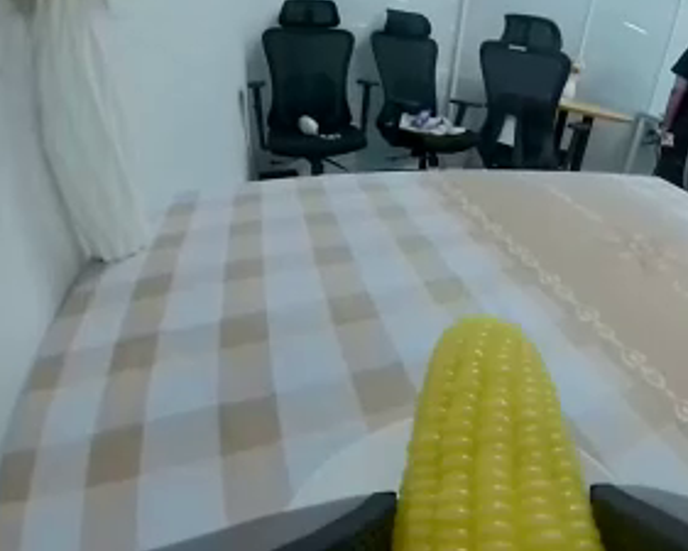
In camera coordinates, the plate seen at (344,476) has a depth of 0.147 m.
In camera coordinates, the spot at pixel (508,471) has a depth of 0.084 m.
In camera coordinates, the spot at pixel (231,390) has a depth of 0.206 m.
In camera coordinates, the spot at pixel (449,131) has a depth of 2.111 m.
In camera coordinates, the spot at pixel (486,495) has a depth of 0.082 m.
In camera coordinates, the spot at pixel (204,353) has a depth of 0.232 m.
